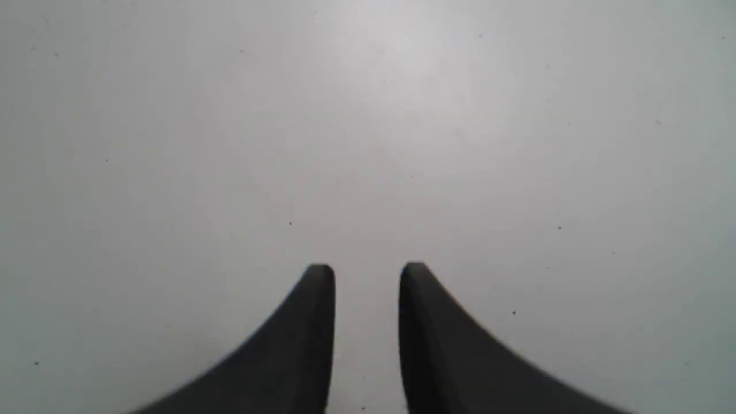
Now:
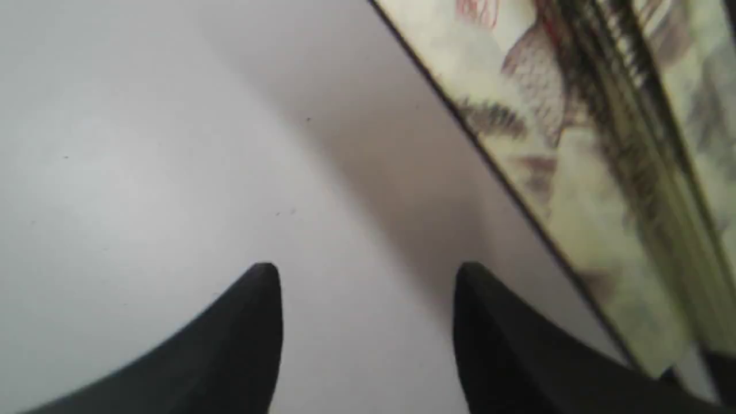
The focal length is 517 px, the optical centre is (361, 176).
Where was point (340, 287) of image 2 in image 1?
out of view
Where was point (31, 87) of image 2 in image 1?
out of view
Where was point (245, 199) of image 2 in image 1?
[675, 19]
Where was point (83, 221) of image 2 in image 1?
[510, 32]
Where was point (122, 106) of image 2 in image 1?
out of view
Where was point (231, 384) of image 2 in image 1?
on the gripper
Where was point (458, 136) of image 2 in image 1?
out of view
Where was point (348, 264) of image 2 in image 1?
out of view
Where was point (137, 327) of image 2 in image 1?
[562, 150]
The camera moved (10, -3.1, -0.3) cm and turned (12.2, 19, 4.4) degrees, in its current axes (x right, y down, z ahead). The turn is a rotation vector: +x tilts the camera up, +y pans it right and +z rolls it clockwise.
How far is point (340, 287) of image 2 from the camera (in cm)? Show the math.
In image 1: out of view, so can't triangulate
Depth ≈ 25.3 cm
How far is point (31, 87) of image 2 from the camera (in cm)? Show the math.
In image 1: out of view, so can't triangulate
Depth ≈ 22.3 cm
